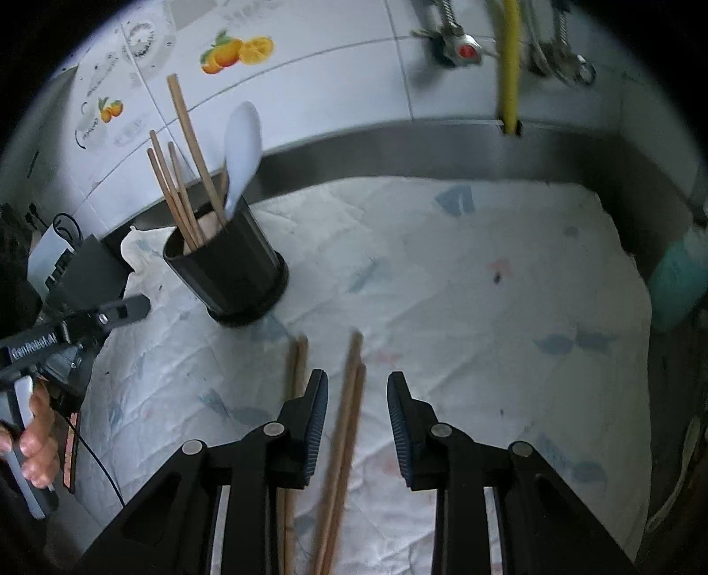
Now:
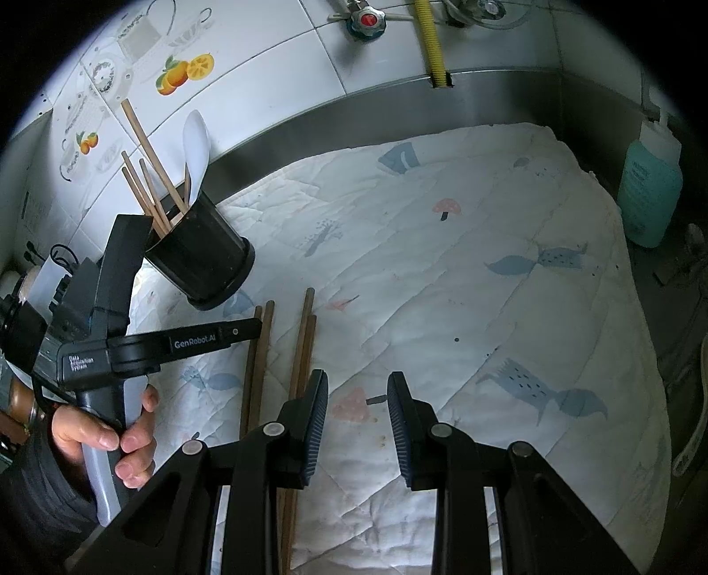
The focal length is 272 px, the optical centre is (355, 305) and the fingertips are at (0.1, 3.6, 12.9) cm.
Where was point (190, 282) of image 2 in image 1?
[213, 294]
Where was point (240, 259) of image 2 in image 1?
[272, 278]
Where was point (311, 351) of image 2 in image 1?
[360, 406]
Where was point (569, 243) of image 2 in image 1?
[605, 328]
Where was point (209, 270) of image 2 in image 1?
[236, 283]
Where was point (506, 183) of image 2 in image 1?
[556, 252]
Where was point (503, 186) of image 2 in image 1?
[553, 255]
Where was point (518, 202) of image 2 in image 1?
[566, 276]
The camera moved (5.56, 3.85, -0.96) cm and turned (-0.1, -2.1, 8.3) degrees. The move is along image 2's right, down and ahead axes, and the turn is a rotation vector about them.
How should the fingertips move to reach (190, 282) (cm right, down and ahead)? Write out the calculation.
Same point in image 1: (213, 294)
Lens distortion: too large to triangulate
Depth ≈ 26.8 cm
Right of the camera ≈ -18.7 cm
Down from the camera ≈ -2.5 cm
Offset = (right, down, depth) - fingertips = (-18.7, -2.5, 26.8) - (0.1, 3.6, 12.9) = (-18.8, -6.1, 13.9) cm
If I closed now, would that point be between the fingertips? no
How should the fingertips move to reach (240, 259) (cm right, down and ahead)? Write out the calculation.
Same point in image 1: (272, 278)
Lens distortion: too large to triangulate
Depth ≈ 30.1 cm
Right of the camera ≈ -13.8 cm
Down from the camera ≈ -5.4 cm
Offset = (right, down, depth) - fingertips = (-13.8, -5.4, 30.1) - (0.1, 3.6, 12.9) = (-13.9, -9.0, 17.2) cm
If I closed now, would that point be between the fingertips? no
